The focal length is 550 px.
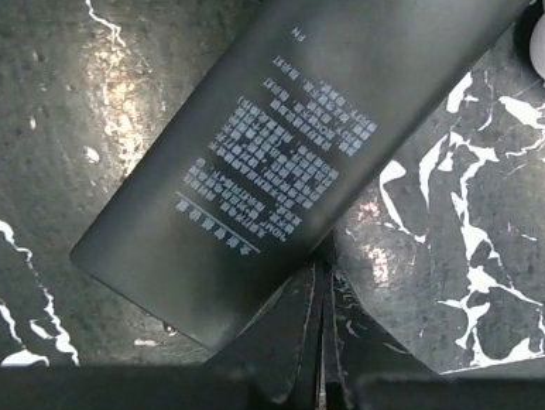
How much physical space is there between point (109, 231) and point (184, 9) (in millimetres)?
55

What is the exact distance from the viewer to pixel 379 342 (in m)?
0.091

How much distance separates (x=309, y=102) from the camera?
121 millimetres

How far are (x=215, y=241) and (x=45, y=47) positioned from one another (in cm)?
5.9

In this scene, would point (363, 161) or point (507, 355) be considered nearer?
point (363, 161)

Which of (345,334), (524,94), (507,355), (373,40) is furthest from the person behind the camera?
(507,355)

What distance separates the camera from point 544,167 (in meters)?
0.144

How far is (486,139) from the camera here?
0.463 ft

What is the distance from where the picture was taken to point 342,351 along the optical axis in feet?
0.285

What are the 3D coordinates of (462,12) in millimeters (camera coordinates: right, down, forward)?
(41, -41, 115)

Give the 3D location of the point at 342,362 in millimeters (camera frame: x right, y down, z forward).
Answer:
(11, 24, 82)

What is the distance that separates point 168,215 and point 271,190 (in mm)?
24

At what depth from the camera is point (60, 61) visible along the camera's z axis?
133mm

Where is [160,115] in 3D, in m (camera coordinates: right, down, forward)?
(-0.027, -0.022, 0.138)

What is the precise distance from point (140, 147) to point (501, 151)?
0.094 m

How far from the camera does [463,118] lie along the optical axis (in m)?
0.139

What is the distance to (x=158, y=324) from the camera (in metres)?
0.155

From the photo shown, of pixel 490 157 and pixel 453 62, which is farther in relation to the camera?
pixel 490 157

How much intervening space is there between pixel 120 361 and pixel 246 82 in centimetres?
8.8

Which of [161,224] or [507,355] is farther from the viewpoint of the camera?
[507,355]

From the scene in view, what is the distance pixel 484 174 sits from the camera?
144 millimetres

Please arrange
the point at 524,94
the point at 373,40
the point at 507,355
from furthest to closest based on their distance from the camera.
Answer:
the point at 507,355 → the point at 524,94 → the point at 373,40

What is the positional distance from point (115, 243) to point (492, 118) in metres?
0.100
